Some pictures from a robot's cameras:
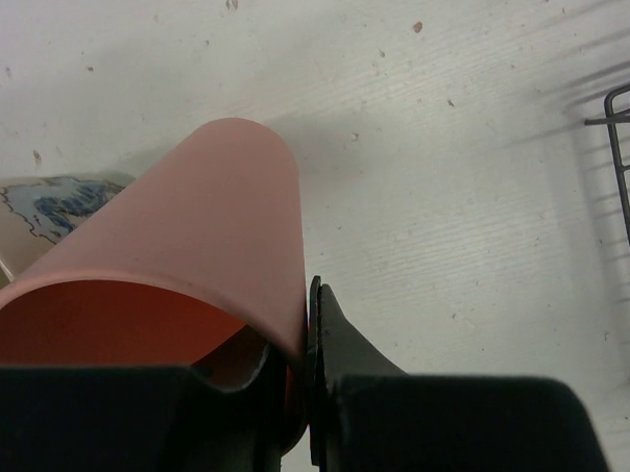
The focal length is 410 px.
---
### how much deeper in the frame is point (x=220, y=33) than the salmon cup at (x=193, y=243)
14.1 centimetres

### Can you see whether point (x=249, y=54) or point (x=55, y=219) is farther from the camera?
Point (x=249, y=54)

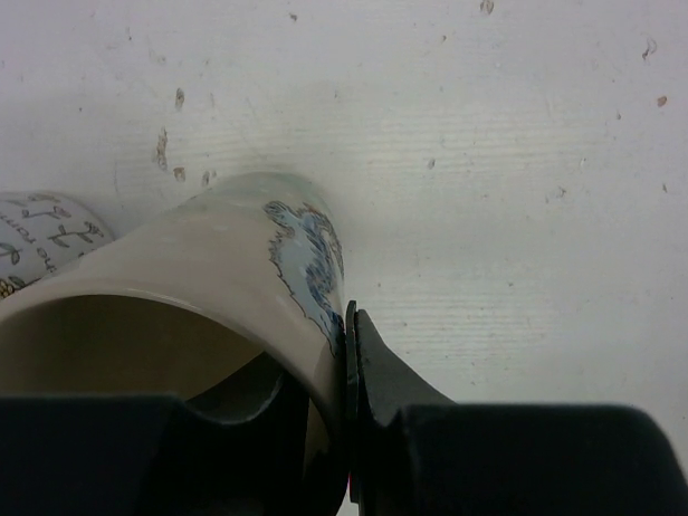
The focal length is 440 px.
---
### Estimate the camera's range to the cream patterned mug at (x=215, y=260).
9.4 centimetres

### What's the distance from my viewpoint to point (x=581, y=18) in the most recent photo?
21.9 centimetres

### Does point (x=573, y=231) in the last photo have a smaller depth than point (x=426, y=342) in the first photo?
Yep

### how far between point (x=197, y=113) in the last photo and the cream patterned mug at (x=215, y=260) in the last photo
15.6 centimetres

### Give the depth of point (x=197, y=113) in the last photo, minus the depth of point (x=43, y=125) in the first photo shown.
-4.0 centimetres

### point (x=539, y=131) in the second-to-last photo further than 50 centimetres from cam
Nope

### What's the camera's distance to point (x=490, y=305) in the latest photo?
24.7 centimetres

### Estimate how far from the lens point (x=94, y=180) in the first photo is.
22.4 centimetres

